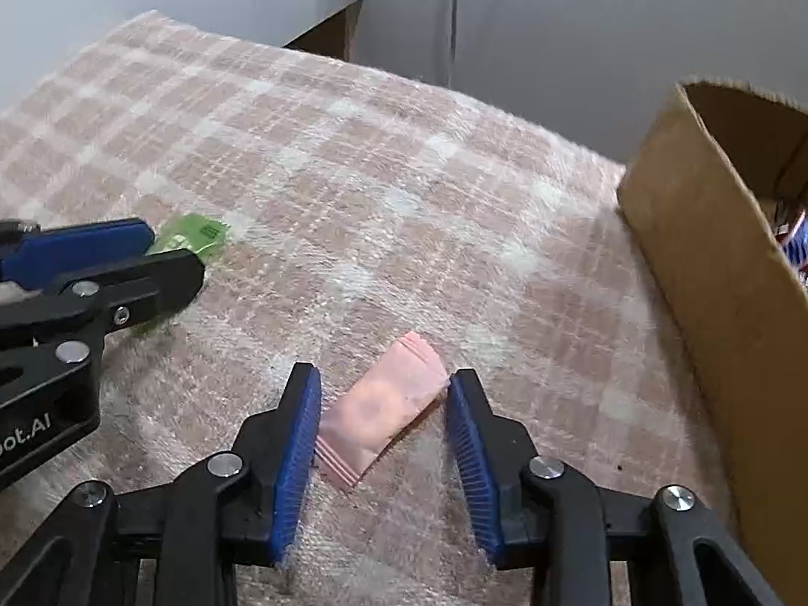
(1) Which side of the image would the box at (x=758, y=403) move toward on its way to the thin pink packet at (x=409, y=377), the left or the right?
1. left
2. right
Solution: 1.
(2) hey, quick one: if someone slid the green packet at (x=196, y=233) over to the box at (x=758, y=403), would it be getting closer to the camera or farther from it?
1. closer
2. farther
Solution: 1.
(3) quick one: does the green packet at (x=196, y=233) move right or left to get to the box at (x=758, y=403)?
1. right
2. left
Solution: 1.
(4) For moving the thin pink packet at (x=409, y=377) to the green packet at (x=196, y=233), state the direction in the image: up or down.
1. up
2. down
Solution: 1.
